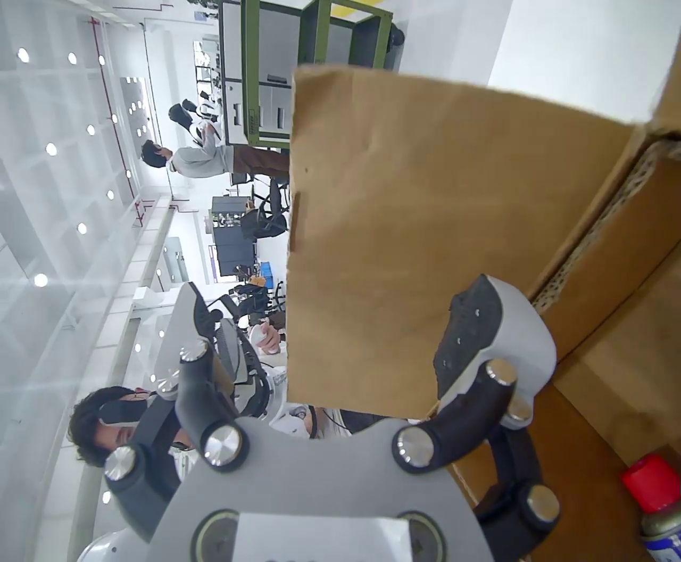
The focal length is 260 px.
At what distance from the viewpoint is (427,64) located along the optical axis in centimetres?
106.4

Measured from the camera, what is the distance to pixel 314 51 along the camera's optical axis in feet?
3.640

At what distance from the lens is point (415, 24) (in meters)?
1.082

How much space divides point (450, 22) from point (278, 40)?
2.793ft

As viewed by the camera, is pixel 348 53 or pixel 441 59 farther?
pixel 348 53

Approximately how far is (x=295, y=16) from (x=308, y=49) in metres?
0.240

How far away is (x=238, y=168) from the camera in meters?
2.516

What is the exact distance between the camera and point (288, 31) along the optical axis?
124.5 cm

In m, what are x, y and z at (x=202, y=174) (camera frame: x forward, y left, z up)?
(2.361, 1.178, 0.906)

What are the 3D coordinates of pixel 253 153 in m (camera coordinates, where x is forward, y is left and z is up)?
(2.528, 0.751, 1.182)

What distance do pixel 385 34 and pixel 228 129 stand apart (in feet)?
3.371

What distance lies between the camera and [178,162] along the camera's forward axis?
2.191 metres

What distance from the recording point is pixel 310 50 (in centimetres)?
114.9

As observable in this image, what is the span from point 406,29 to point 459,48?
39.5 centimetres

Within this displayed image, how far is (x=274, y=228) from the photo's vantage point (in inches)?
114.19

